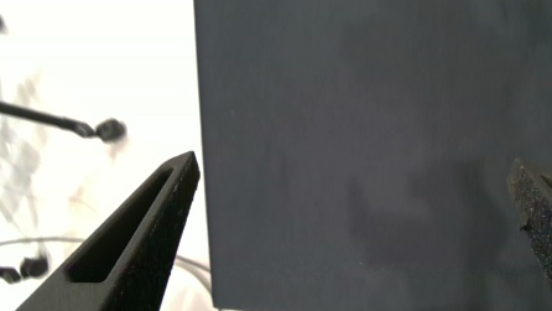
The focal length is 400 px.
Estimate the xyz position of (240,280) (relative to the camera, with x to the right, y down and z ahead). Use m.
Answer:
(-0.035, 0.129, 0.413)

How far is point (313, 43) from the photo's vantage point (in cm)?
37.4

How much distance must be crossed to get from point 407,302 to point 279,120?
0.680 ft

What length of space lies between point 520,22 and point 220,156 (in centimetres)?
29.3

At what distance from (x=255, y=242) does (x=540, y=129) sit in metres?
0.276

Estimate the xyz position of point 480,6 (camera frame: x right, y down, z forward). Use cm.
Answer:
(16.7, -12.1, 31.6)

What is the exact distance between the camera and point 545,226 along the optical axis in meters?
0.095

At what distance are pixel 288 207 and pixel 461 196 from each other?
0.520 feet

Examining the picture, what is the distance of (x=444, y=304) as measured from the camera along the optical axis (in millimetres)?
332

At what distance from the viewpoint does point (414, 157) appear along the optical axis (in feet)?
1.119

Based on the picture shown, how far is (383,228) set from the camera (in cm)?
35.4

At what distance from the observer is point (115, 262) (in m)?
0.089

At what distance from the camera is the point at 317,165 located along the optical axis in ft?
1.237

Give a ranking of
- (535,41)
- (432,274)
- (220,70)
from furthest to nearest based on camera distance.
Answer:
1. (220,70)
2. (432,274)
3. (535,41)

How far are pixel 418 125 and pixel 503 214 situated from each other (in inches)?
4.03

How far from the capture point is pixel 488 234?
0.317m

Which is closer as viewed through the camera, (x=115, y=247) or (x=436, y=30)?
(x=115, y=247)

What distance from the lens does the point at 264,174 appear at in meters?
0.399

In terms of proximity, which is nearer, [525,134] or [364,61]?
[525,134]

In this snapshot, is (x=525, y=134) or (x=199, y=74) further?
(x=199, y=74)

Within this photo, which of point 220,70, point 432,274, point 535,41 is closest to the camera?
point 535,41

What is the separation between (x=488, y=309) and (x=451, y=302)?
0.031 m

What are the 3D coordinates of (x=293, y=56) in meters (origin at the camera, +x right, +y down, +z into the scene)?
(0.018, -0.092, 0.382)
